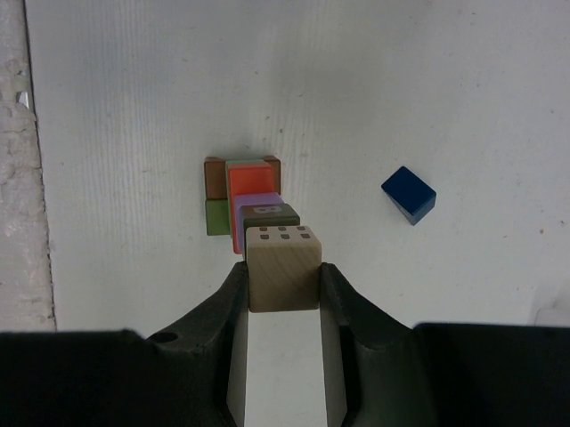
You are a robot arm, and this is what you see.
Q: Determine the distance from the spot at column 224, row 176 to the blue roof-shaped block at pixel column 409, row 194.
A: 16.6 cm
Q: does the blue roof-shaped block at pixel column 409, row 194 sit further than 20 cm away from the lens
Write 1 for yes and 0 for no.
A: 1
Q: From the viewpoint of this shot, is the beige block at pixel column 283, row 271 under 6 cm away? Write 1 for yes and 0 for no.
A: 0
